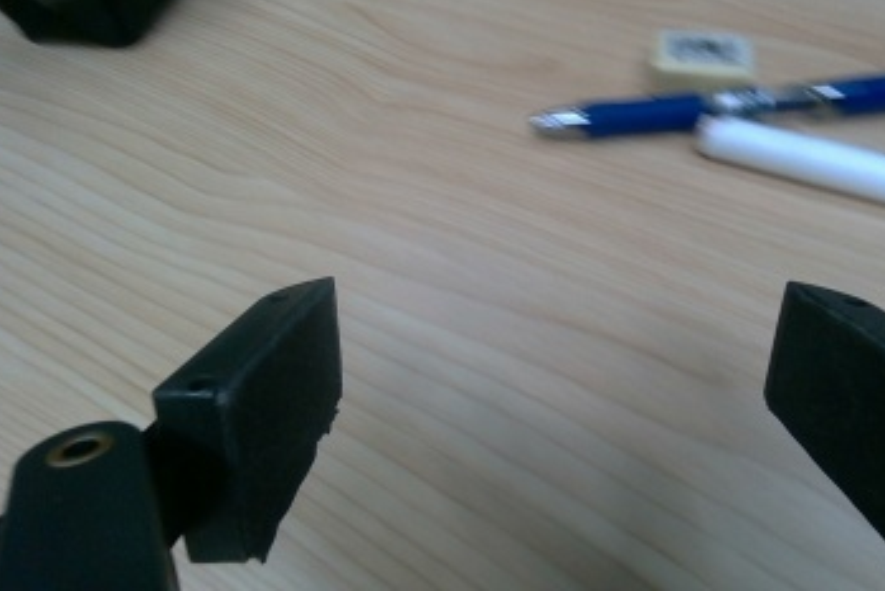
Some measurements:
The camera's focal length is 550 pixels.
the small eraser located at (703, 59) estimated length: 3.5 centimeters.
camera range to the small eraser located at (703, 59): 18.3 centimeters.
